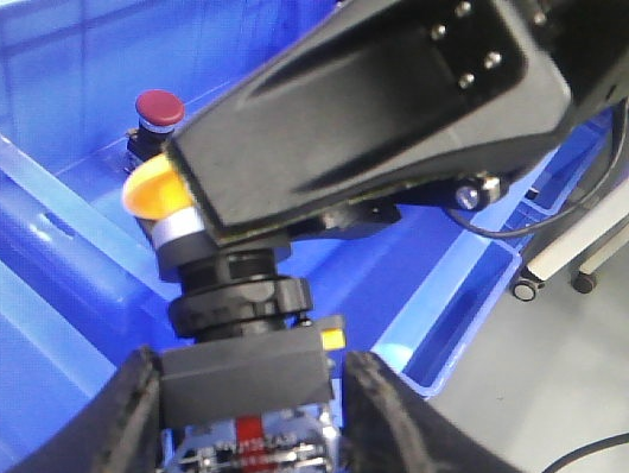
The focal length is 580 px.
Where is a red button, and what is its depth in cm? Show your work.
Position in the image: (158, 106)
Edge pixels: (137, 108), (184, 108)
Size in the image = 184 - 137 = 47 px
Real size ≈ 3.7 cm
Depth = focal length * real size / size in the image = 580 * 3.7 / 47 = 45.7 cm
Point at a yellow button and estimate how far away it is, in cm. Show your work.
Position in the image: (156, 193)
Edge pixels: (140, 165), (165, 216)
Size in the image = sqrt((165 - 140)^2 + (216 - 165)^2) = 57 px
Real size ≈ 1.1 cm
Depth = focal length * real size / size in the image = 580 * 1.1 / 57 = 11.2 cm
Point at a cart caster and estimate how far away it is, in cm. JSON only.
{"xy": [585, 282], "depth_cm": 166.5}
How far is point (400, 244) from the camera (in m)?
0.535
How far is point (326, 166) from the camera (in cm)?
11.2
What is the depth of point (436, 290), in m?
0.278
